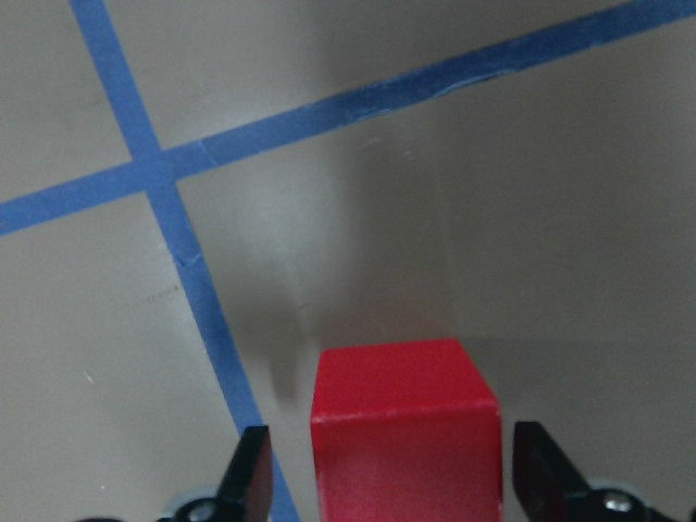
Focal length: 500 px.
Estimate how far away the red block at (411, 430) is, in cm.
13.0
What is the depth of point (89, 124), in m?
0.160
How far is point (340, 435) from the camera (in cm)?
13.0
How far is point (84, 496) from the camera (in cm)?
18.6
